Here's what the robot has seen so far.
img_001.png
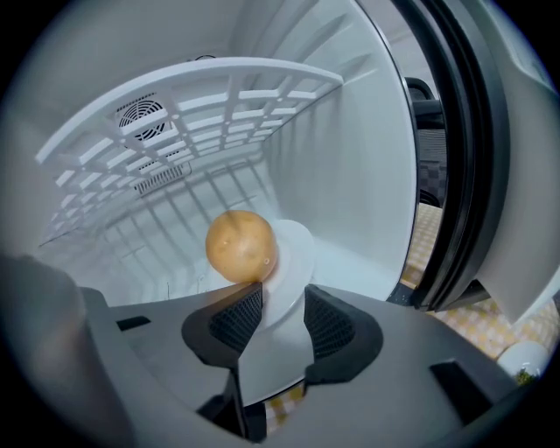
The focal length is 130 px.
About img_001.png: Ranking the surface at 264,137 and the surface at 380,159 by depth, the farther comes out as the surface at 264,137.
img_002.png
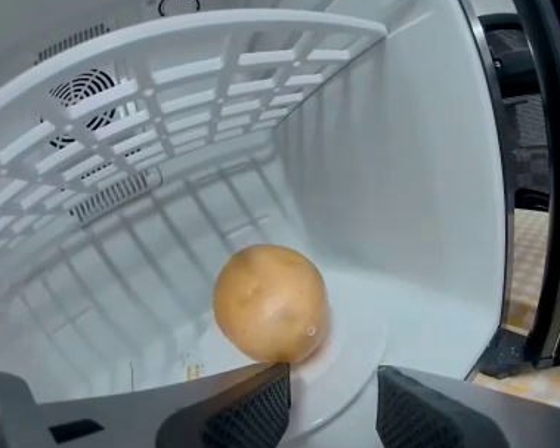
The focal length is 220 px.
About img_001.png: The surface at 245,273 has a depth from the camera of 107 millimetres.
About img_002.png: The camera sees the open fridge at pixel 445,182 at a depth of 97 millimetres.
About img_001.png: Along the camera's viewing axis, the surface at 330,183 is 125 millimetres out.
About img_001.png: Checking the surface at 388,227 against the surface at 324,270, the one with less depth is the surface at 388,227.
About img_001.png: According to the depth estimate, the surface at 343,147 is 96 millimetres from the camera.
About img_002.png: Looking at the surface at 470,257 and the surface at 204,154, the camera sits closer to the surface at 470,257.
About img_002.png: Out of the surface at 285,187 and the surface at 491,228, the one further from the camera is the surface at 285,187.
